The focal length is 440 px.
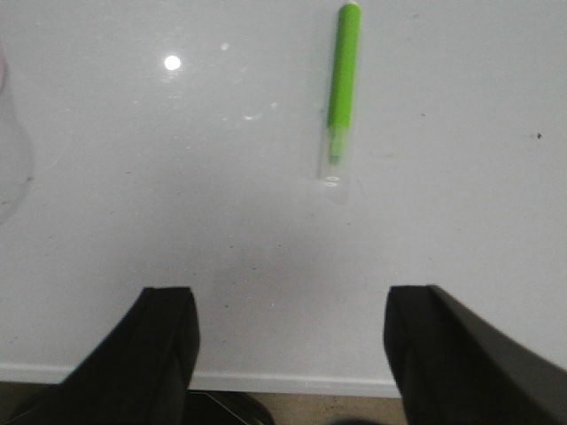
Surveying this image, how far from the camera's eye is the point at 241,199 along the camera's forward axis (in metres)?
0.29

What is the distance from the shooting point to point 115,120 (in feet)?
1.00

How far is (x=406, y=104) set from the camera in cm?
31.0

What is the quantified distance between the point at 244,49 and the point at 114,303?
197 millimetres

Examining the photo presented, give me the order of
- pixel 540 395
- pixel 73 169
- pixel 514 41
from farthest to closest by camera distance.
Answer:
1. pixel 514 41
2. pixel 73 169
3. pixel 540 395

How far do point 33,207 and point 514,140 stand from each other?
1.077 feet

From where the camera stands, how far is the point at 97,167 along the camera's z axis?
29.7cm

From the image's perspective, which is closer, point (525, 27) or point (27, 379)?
point (27, 379)

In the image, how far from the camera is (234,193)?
294 millimetres

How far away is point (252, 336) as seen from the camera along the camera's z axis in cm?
27.3

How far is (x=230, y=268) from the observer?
0.928ft

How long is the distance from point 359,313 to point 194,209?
0.13 m

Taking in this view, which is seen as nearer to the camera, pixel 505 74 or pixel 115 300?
pixel 115 300

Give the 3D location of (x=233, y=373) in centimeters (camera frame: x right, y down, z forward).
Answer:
(-2.9, 10.5, 26.8)

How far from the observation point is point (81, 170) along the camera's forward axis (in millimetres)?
297

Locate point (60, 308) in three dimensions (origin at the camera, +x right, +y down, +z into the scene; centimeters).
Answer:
(-13.8, 6.7, 27.5)

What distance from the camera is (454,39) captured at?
1.057 ft

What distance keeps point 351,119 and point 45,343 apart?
0.804 feet

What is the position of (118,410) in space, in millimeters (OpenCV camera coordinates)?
(-27, 34, 72)

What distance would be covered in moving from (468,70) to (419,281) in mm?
157

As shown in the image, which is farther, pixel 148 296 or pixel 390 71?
pixel 390 71

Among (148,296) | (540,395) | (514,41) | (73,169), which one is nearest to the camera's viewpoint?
(540,395)

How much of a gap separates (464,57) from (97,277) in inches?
11.67
